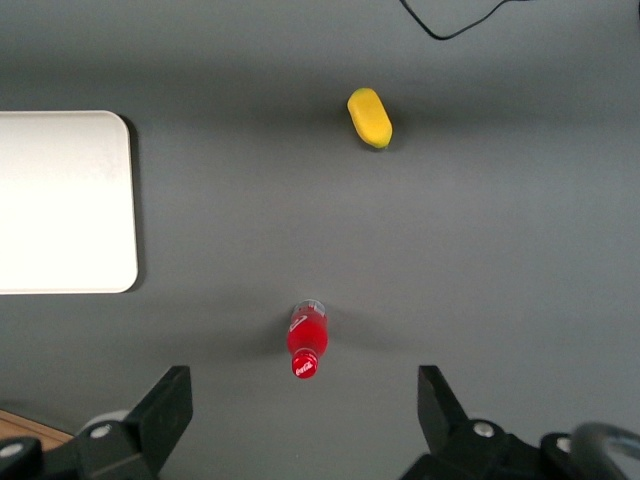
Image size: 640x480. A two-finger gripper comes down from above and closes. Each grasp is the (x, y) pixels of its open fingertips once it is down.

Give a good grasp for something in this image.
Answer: [[284, 348], [327, 351]]

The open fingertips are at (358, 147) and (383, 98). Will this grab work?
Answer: Yes

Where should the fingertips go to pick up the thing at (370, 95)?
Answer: [[347, 131], [387, 111]]

